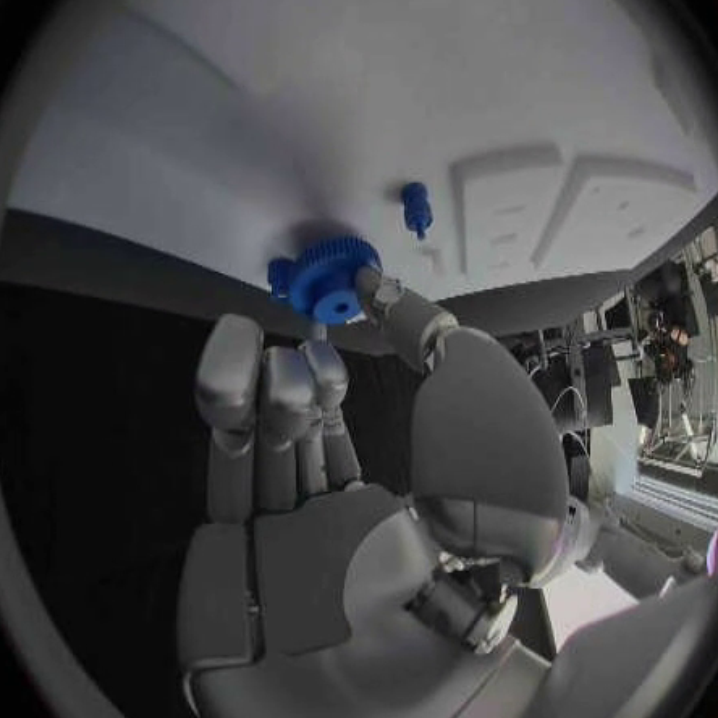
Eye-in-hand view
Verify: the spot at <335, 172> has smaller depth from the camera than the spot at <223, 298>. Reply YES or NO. YES
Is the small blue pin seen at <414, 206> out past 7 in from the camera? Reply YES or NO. NO
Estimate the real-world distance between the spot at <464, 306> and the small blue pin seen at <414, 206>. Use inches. 9.5 in
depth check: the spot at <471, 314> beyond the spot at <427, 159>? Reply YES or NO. YES
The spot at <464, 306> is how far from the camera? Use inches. 11.5 in
